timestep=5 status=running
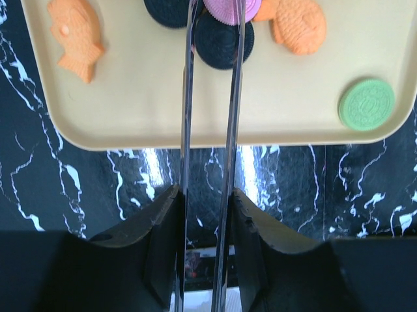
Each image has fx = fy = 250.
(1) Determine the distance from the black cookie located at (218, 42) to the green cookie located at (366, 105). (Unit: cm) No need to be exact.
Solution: 14
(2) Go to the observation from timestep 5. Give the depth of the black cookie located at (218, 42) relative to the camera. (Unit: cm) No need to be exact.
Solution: 19
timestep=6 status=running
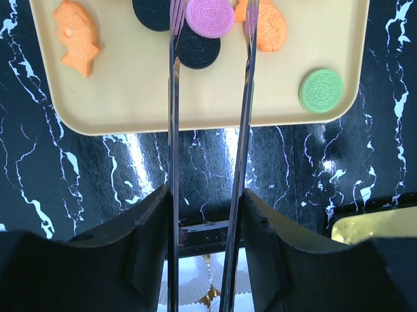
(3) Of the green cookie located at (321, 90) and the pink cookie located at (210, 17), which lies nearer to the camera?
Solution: pink cookie
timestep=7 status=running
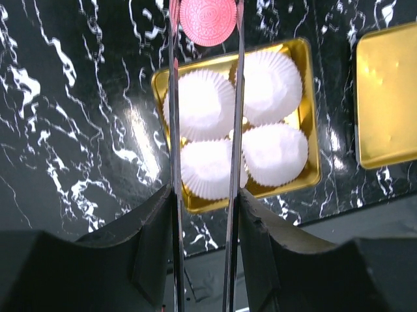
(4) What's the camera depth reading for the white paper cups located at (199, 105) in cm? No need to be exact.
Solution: 31
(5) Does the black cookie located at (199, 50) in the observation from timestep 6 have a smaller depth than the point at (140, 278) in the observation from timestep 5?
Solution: No
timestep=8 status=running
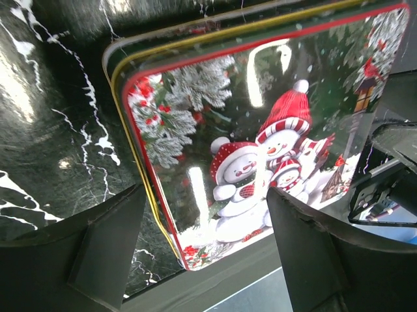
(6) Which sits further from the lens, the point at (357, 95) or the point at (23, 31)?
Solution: point at (357, 95)
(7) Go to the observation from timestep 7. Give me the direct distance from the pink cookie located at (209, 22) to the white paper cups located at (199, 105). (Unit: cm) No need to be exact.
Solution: 16
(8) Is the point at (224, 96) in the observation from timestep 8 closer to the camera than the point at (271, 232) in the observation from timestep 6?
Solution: No
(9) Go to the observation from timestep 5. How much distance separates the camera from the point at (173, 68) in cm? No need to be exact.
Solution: 21
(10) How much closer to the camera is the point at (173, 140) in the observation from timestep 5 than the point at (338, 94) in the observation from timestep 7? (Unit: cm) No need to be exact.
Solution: 10
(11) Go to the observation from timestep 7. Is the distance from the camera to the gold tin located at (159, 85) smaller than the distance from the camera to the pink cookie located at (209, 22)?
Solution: No
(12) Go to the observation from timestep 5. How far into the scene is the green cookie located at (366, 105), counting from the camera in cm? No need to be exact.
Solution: 22
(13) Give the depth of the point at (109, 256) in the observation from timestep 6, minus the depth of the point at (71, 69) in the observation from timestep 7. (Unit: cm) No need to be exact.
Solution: -24
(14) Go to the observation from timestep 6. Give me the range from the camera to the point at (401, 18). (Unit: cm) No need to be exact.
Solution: 26
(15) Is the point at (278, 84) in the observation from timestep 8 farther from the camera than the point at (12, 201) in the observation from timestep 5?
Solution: No
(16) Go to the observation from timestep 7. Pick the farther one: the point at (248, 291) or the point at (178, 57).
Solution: point at (178, 57)
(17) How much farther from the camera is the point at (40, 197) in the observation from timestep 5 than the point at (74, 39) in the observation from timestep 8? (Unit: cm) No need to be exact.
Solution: 11
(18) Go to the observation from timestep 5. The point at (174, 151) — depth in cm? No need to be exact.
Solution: 24
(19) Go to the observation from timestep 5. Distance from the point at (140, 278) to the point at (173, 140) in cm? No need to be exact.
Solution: 17
